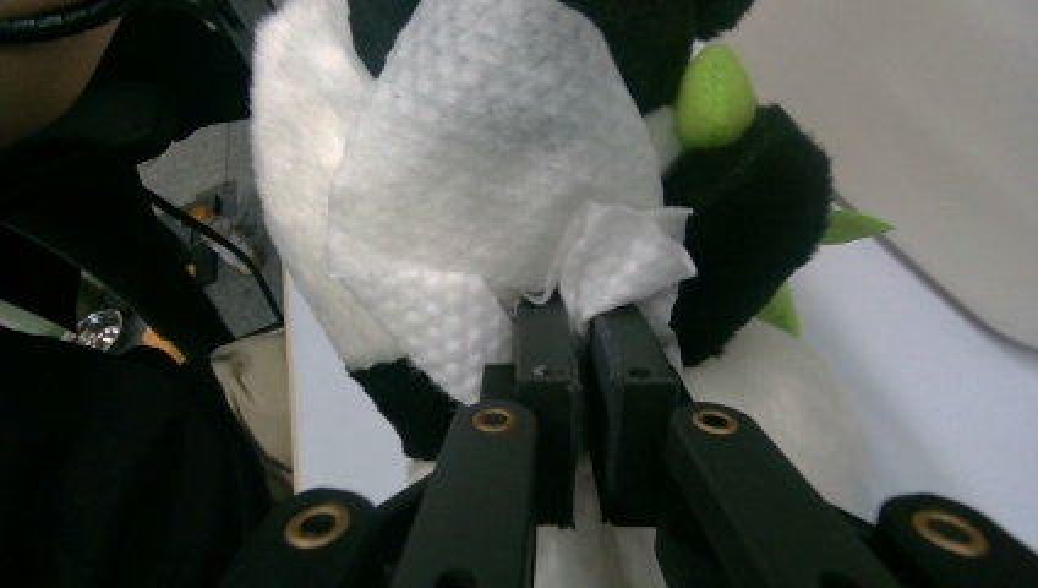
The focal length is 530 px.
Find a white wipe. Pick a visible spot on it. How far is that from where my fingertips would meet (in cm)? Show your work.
Where the fingertips would meet: pixel (560, 325), depth: about 11.2 cm
White wipe: pixel (498, 135), depth: about 9.0 cm
Ahead = object depth - fingertip depth = 9.0 - 11.2 = -2.2 cm
Right of the fingertips: about -1.2 cm
Down from the fingertips: about -3.3 cm
Total distance = sqrt(ahead^2 + right^2 + down^2) = sqrt((-2.2)^2 + (-1.2)^2 + (-3.3)^2) = 4.1 cm
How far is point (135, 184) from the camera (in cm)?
42.4
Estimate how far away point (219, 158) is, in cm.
153.3
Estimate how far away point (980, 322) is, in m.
0.224
